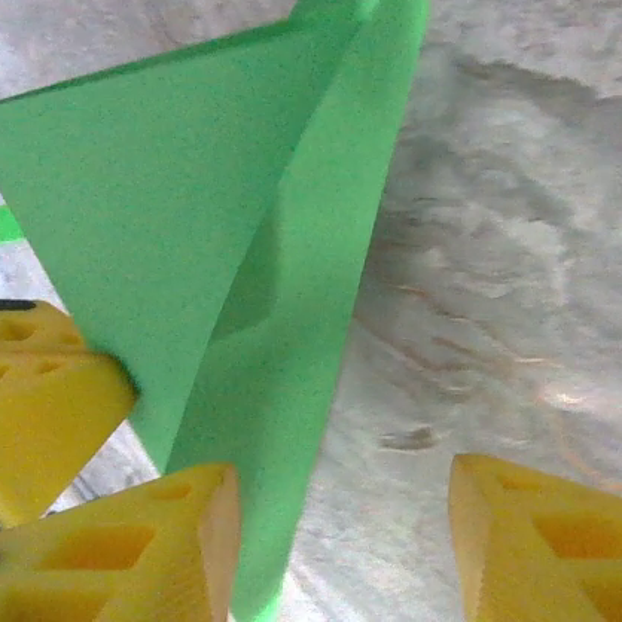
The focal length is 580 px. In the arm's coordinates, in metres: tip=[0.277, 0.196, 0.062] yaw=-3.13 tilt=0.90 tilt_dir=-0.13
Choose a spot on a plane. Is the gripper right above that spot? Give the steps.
Plane: at (203, 207)
Going straight down, the gripper lands at: (528, 381)
Offset right in the picture ~ -0.034 m
Offset up in the picture ~ 0.040 m
Picture right, in the arm's axes = (cos(yaw), sin(yaw)) = (cos(-3.13), sin(-3.13)) = (-1.000, -0.012)
Picture up, in the arm's axes = (-sin(yaw), cos(yaw)) = (0.012, -1.000)
Move = offset right * picture right + offset up * picture up = -0.034 * (-1.000, -0.012) + 0.040 * (0.012, -1.000) = (0.034, -0.040) m
Goal = tip + move = (0.277, 0.196) + (0.034, -0.040) = (0.311, 0.156) m
Length of the move = sqrt(0.034**2 + (-0.040)**2) = 0.052 m
Lined up (within 0.02 m)? 0.052 >= 0.02, so no
